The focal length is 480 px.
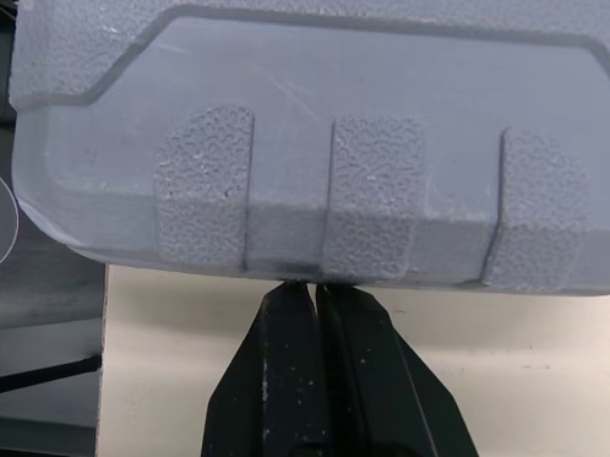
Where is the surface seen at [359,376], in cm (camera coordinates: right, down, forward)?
(0.7, 1.9, 6.2)

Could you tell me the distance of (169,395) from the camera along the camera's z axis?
112mm

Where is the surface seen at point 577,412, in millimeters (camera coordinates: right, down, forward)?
(66, 44, 116)

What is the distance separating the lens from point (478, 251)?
73 millimetres

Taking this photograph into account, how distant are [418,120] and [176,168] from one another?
0.036 metres

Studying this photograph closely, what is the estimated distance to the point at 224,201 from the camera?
0.068 m

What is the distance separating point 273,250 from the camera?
7.2 cm

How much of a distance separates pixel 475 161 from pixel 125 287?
0.084m

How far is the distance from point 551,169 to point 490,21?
0.023 meters

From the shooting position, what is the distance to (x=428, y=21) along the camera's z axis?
73 millimetres

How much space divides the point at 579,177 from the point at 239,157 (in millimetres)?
50

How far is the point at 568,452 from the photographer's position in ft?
0.379

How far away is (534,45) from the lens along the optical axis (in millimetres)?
73

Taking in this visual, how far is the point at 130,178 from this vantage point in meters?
0.069

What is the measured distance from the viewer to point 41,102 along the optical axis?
0.230 ft

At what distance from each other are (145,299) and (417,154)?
0.075 metres

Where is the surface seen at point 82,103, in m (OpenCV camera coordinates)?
(-0.033, -0.018, 0.070)

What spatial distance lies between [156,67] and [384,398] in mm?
56
